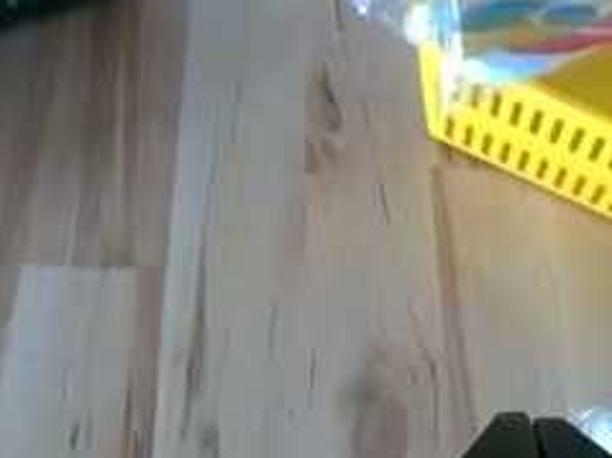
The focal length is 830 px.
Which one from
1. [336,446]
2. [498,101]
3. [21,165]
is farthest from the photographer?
[21,165]

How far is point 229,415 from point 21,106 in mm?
138

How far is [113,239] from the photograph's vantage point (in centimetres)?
28.5

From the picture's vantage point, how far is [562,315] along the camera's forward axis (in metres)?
0.268

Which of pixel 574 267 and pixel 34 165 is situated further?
pixel 34 165

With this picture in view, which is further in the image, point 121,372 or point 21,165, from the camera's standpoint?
point 21,165

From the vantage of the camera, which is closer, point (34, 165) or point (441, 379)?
point (441, 379)

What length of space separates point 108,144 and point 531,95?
0.478ft

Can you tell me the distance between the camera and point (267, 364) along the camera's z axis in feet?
0.850

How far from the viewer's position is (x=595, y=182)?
27.3cm

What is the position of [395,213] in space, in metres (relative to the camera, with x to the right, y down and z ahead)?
(0.032, -0.005, 0.291)

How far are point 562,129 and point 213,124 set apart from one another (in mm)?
125

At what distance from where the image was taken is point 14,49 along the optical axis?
0.329 m

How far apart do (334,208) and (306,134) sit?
0.034 meters

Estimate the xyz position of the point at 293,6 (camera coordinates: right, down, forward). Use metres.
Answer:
(-0.003, -0.088, 0.347)

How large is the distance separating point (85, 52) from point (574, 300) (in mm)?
199

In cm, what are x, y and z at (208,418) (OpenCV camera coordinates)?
(-2.8, 5.6, 24.9)

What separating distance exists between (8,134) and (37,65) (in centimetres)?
3.2

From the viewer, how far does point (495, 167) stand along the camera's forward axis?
303 mm

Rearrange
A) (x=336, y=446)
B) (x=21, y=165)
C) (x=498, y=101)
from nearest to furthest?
(x=336, y=446)
(x=498, y=101)
(x=21, y=165)

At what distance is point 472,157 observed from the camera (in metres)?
0.305

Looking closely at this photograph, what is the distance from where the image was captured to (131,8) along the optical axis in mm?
343

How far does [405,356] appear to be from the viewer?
0.854ft
